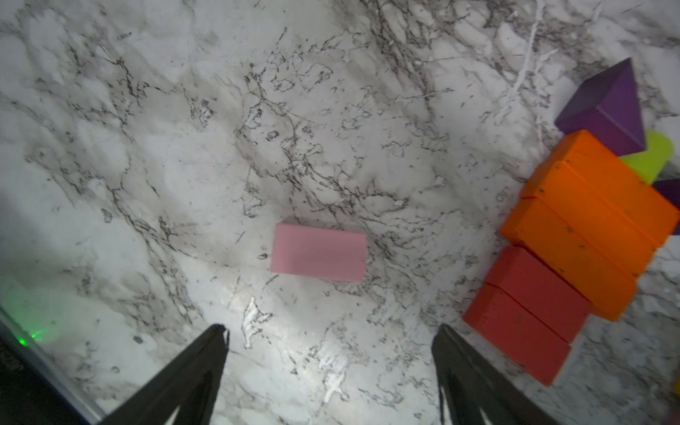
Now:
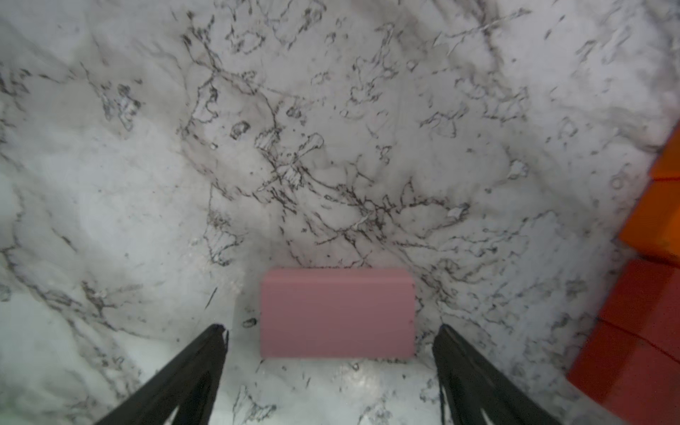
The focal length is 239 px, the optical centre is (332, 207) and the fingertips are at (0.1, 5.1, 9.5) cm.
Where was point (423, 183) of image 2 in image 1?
[381, 183]
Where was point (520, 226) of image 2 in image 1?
[439, 217]
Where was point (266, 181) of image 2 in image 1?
[284, 169]
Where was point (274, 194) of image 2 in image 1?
[288, 177]
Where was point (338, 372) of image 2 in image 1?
[315, 296]
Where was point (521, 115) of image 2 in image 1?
[443, 149]
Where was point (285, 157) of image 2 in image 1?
[298, 155]
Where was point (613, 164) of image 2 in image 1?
[498, 186]
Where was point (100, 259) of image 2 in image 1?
[173, 203]
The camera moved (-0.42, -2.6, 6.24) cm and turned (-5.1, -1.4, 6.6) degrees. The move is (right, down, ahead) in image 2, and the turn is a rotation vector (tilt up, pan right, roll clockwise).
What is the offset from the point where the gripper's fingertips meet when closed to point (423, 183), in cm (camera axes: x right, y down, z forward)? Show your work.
Same point in image 1: (381, 183)
Lens distortion: small
Without the rotation = (381, 183) rotated by (5.1, 1.4, -6.6) degrees = (383, 155)
Disparity in x = 383 - 423 = -40 px
Pixels from centre = 383 - 332 = 51 px
Depth = (focal length * move right - pixels from centre * move ahead) / disparity = (239 * (-0.42) - 51 * 6.24) / (-40) = (-100.38 - 318.24) / (-40) = -418.62 / (-40) = 10.5 cm
Right of the camera ~ 4.0 cm
Down from the camera ~ -0.9 cm
Offset = (right, down, depth) - fingertips = (4.0, -0.9, 10.5) - (0.1, 5.1, 9.5) = (3.9, -6.0, 1.0) cm
Between the fingers? no
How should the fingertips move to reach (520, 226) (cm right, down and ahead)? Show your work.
Same point in image 1: (439, 217)
Lens distortion: small
Without the rotation = (439, 217) rotated by (5.1, 1.4, -6.6) degrees = (446, 183)
Disparity in x = 446 - 520 = -74 px
Pixels from centre = 446 - 332 = 114 px
Depth = (focal length * move right - pixels from centre * move ahead) / disparity = (239 * (-0.42) - 114 * 6.24) / (-74) = (-100.38 - 711.36) / (-74) = -811.74 / (-74) = 11.0 cm
Right of the camera = (x - centre x) * depth / focal length = (520 - 332) * 11.0 / 239 = 8.7 cm
Down from the camera = (y - centre y) * depth / focal length = (226 - 207) * 11.0 / 239 = 0.9 cm
Offset = (right, down, depth) - fingertips = (8.7, 0.9, 11.0) - (0.1, 5.1, 9.5) = (8.6, -4.2, 1.5) cm
Between the fingers? no
